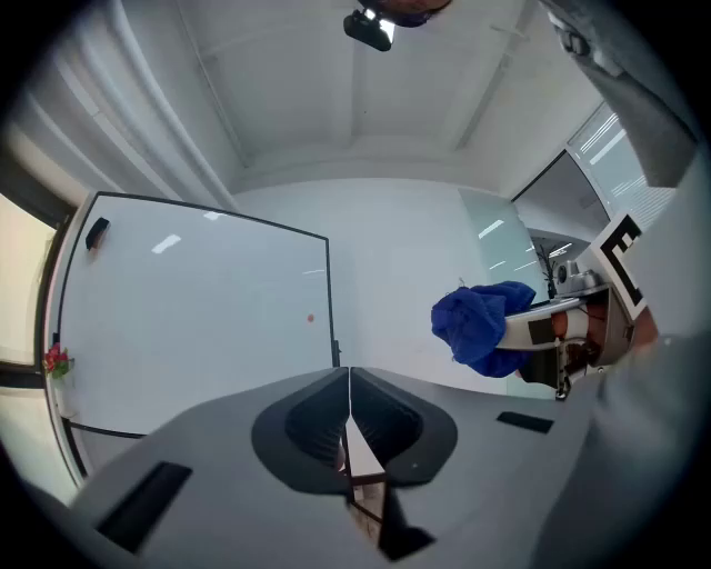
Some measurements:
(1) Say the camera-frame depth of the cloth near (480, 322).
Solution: 126 millimeters
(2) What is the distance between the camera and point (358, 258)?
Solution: 1222 millimeters
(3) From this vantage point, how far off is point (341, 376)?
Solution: 93 millimeters
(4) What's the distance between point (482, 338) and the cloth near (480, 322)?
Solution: 14 millimeters
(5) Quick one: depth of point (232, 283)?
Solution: 587 millimeters
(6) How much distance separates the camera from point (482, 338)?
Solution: 122 millimeters
